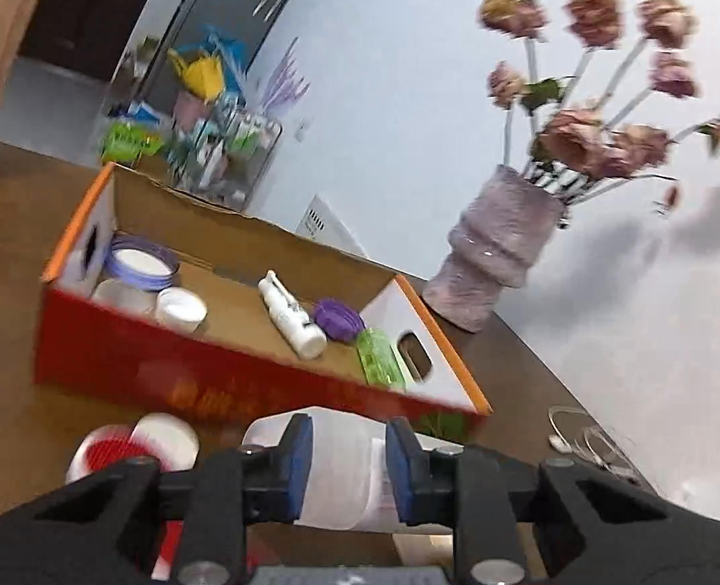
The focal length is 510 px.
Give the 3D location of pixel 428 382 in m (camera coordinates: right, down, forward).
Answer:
(0.063, 0.082, 0.452)

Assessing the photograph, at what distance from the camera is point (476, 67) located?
120.1cm

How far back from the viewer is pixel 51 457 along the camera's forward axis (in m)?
0.225

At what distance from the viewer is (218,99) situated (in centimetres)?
217.3

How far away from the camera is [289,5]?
2.596 meters

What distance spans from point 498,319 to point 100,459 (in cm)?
80.6

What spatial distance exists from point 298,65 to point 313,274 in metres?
1.979

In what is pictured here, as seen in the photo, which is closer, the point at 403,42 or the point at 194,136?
the point at 403,42

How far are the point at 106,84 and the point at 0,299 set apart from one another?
4.579 m

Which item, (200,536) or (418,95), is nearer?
(200,536)

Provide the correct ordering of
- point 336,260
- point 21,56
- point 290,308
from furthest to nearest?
point 21,56, point 336,260, point 290,308

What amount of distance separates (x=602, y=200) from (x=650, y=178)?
4.04 inches

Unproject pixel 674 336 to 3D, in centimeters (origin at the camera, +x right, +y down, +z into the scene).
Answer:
(48.2, 6.5, 66.3)

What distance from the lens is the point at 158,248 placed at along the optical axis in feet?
1.473

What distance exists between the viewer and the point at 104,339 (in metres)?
0.253

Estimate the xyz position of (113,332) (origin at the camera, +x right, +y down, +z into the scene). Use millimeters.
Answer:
(-135, 22, 253)

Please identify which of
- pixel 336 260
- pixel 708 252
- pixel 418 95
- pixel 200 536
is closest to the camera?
pixel 200 536

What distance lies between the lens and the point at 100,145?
261.3 cm

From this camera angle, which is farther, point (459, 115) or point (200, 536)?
point (459, 115)

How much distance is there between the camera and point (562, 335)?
835mm

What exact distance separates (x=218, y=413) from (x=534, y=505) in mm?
253

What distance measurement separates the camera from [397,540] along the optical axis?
12.10 inches

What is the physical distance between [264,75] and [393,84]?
1.307 metres
